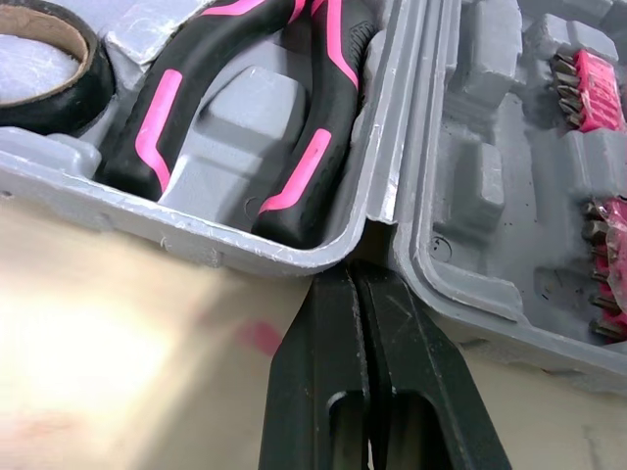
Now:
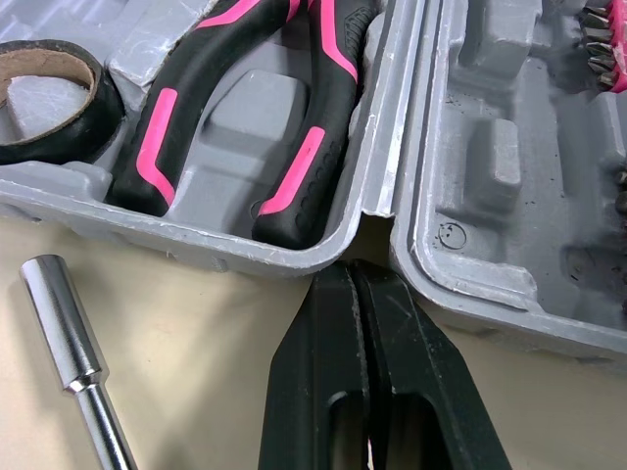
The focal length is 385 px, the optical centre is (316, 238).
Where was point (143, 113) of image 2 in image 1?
[142, 92]
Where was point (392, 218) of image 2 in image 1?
[394, 226]
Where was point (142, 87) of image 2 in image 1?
[140, 66]
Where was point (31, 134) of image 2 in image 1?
[8, 99]
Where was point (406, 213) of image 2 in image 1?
[408, 222]
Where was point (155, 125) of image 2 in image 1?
[157, 106]
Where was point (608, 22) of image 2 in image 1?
[576, 70]
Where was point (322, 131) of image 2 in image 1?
[329, 134]
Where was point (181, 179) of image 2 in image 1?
[175, 167]
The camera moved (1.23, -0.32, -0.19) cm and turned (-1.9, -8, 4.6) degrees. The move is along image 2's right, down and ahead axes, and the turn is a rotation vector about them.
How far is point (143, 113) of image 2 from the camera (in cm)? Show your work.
Same point in image 1: (142, 92)
Lens distortion: small
Without the rotation = (142, 92) rotated by (1.9, 8, -4.6) degrees = (191, 97)
Shift in x = 191 - 143 = 48 px
Pixels from centre = 191 - 316 = -125 px
Depth = (focal length · move right - pixels from centre · move ahead) / shift = (385 · 1.23 - (-125) · (-0.19)) / 48 = (473.55 - 23.75) / 48 = 449.8 / 48 = 9.4 cm
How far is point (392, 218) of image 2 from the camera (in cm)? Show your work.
Same point in image 1: (394, 226)
Lens distortion: small
Without the rotation = (394, 226) rotated by (1.9, 8, -4.6) degrees = (450, 204)
Shift in x = 450 - 392 = 58 px
Pixels from centre = 450 - 316 = 134 px
Depth = (focal length · move right - pixels from centre · move ahead) / shift = (385 · 1.23 - 134 · (-0.19)) / 58 = (473.55 - (-25.46)) / 58 = 499.01 / 58 = 8.6 cm
